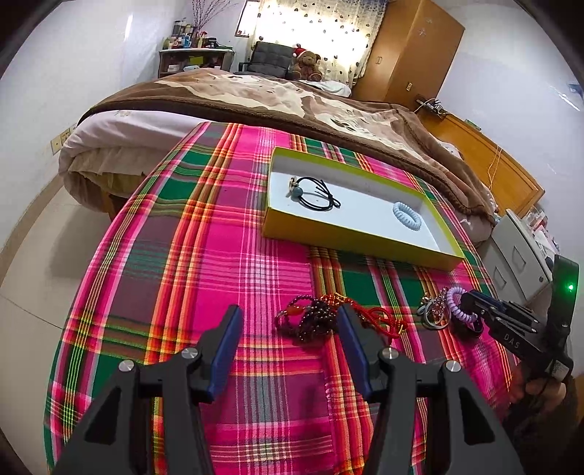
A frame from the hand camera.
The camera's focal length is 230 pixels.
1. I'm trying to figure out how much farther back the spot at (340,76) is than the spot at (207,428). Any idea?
Around 184.7 cm
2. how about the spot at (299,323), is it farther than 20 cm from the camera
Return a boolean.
False
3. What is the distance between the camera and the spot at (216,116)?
Around 48.4 cm
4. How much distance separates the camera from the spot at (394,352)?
Around 7.6 cm
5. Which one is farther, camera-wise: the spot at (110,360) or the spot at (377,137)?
The spot at (377,137)
